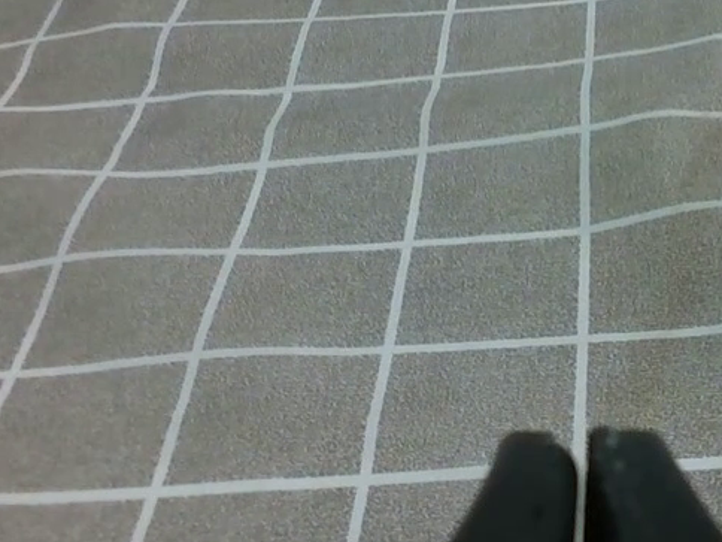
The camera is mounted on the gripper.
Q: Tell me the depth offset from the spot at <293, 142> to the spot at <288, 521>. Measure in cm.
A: -10.6 cm
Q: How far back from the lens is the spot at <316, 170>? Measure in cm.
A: 39.1 cm
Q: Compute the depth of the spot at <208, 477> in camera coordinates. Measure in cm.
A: 31.4 cm
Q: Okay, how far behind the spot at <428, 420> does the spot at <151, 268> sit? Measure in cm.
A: 6.3 cm
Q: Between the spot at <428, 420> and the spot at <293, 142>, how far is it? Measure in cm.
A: 12.4 cm
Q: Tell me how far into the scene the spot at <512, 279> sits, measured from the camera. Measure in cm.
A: 34.0 cm
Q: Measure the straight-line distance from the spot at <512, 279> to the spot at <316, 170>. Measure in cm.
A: 7.8 cm
